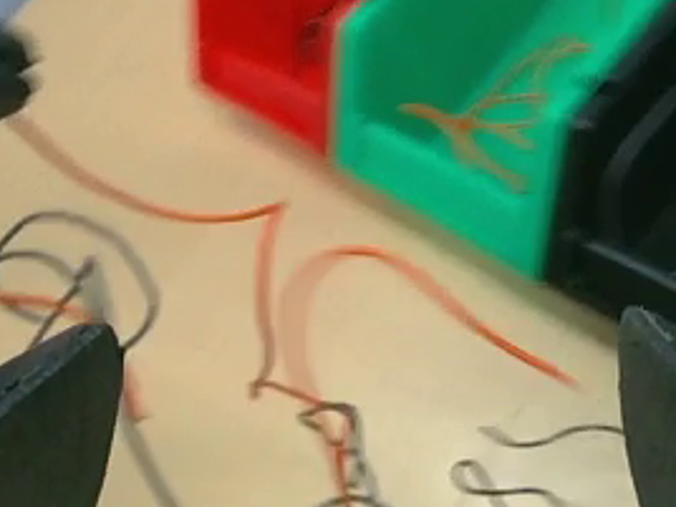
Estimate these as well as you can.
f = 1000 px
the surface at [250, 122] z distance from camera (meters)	0.534
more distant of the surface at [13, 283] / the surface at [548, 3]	surface at [13, 283]
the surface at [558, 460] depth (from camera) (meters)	0.354
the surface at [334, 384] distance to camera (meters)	0.419
